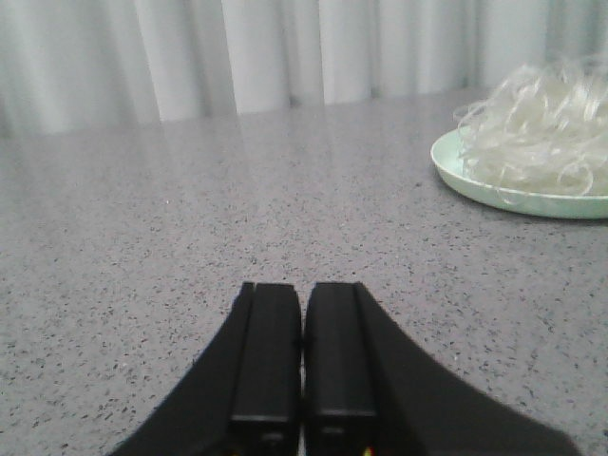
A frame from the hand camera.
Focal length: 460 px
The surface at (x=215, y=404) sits 71 millimeters from the camera.
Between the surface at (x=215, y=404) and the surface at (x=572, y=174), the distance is 271 millimeters.
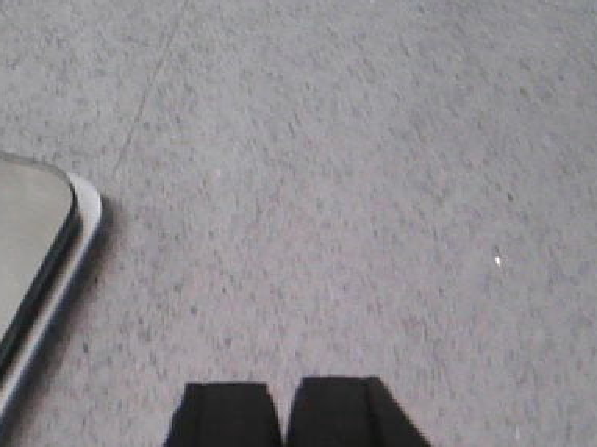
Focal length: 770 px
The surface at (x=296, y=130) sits 414 millimeters from the camera.
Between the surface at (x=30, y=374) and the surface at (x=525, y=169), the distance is 267 millimeters.
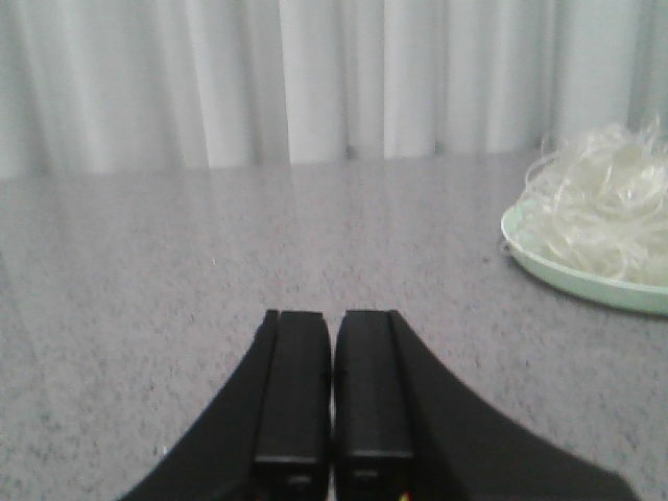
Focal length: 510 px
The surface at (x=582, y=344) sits 275 millimeters from the camera.
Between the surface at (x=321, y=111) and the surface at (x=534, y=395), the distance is 522 millimeters.
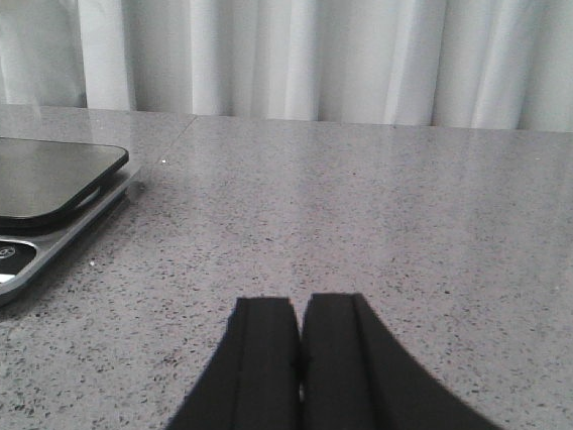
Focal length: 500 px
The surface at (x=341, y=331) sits 94 millimeters from the camera.
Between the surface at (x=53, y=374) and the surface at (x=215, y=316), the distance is 82 millimeters.
